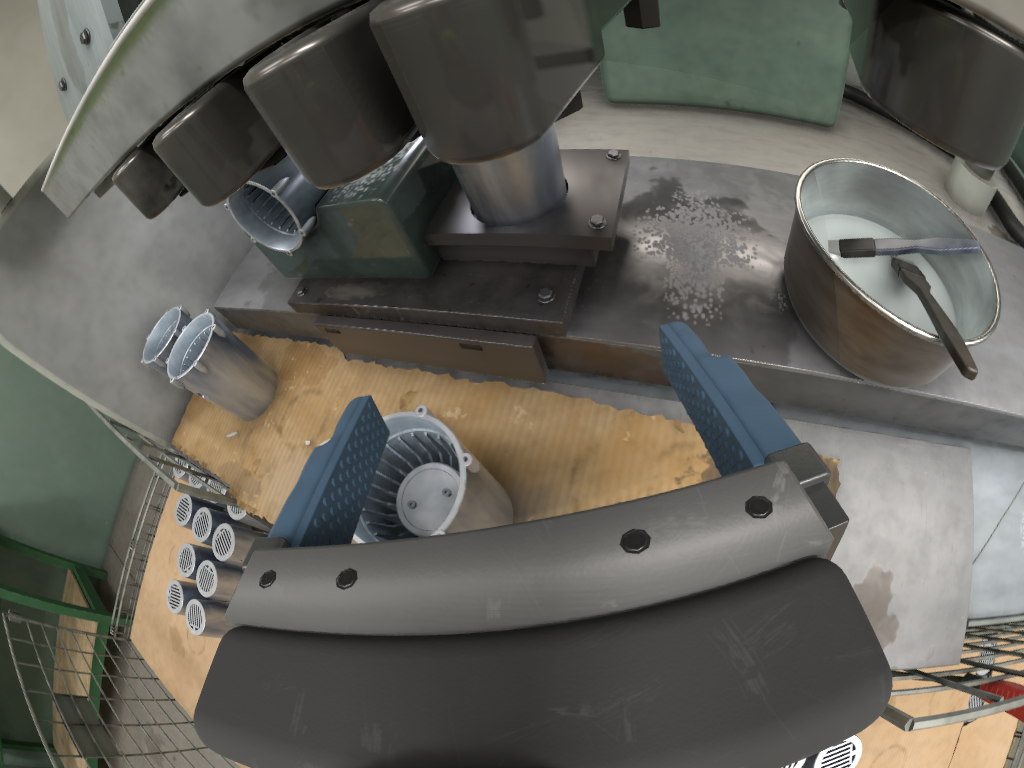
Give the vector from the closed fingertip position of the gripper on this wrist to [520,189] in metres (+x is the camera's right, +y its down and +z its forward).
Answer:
(0.005, -0.135, 0.115)

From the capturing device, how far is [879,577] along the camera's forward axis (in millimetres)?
213

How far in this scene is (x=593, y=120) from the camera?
59.2 centimetres

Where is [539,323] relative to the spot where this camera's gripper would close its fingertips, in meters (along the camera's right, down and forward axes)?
(0.019, -0.044, 0.148)

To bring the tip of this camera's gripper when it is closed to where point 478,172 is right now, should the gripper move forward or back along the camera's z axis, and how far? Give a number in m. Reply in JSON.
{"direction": "forward", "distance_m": 0.104}

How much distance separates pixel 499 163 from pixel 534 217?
56 mm

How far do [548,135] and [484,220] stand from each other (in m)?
0.086

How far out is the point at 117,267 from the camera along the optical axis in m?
0.363

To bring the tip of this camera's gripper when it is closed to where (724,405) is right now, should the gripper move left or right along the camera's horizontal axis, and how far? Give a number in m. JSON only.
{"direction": "right", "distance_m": 0.053}

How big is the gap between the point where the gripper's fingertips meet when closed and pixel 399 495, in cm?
15.9

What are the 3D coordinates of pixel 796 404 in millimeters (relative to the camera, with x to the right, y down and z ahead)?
(235, 17, 290)

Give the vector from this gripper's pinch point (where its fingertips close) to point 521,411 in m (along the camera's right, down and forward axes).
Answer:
(0.007, 0.024, 0.205)

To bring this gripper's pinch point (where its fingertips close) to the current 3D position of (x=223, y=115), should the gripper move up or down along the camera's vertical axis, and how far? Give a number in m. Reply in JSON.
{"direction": "up", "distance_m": 0.089}

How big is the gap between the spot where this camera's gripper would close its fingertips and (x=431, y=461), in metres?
0.151

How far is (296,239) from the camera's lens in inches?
12.84

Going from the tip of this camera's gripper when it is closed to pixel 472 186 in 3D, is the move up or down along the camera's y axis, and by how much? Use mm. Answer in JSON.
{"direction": "up", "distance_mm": 141}

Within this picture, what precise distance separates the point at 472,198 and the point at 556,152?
7.1 centimetres

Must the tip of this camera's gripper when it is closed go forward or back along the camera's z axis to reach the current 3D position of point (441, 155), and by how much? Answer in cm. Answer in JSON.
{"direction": "back", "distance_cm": 8.0}

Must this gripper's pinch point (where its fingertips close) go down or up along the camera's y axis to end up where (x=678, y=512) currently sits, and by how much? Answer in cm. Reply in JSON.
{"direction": "down", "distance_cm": 2.1}

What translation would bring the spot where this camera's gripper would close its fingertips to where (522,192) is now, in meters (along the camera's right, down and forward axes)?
(0.006, -0.134, 0.118)
